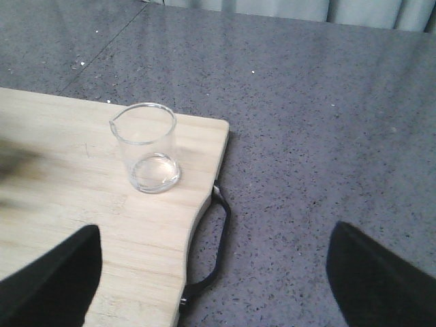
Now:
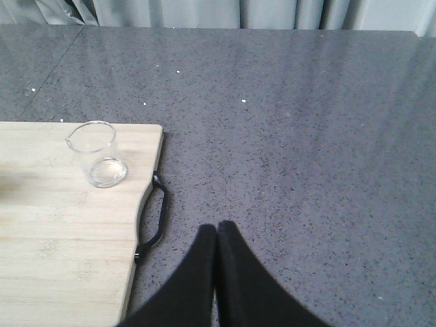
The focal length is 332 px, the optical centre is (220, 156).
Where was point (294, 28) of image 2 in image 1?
[394, 28]
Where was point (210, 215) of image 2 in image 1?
[287, 255]
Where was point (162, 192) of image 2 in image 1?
[223, 210]
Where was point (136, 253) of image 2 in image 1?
[183, 297]
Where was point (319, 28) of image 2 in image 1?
[424, 31]
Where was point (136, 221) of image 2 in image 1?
[186, 247]
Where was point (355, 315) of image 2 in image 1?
out of view
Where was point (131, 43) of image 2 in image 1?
[198, 26]
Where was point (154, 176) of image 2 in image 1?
[214, 187]
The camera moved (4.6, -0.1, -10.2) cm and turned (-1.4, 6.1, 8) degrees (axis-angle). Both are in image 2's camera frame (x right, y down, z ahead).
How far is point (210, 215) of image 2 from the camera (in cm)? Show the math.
In image 1: (287, 255)
Lens distortion: small
With the camera's turn undone = (287, 255) rotated by (1.4, -6.1, -8) degrees = (263, 237)
Shift in x = 263 - 210 = 53 px
Pixels from centre = 263 - 220 = 43 px
Depth = (focal length · move right - pixels from centre · move ahead) / shift = (332 · 4.6 - 43 · (-10.2)) / 53 = (1527.2 - (-438.6)) / 53 = 1965.8 / 53 = 37.1 cm
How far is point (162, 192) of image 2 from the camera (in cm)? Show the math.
In image 1: (223, 210)
Lens distortion: small
With the camera's turn undone = (223, 210) rotated by (1.4, -6.1, -8) degrees = (195, 203)
Shift in x = 195 - 162 = 33 px
Pixels from centre = 195 - 220 = -25 px
Depth = (focal length · move right - pixels from centre · move ahead) / shift = (332 · 4.6 - (-25) · (-10.2)) / 33 = (1527.2 - 255) / 33 = 1272.2 / 33 = 38.6 cm
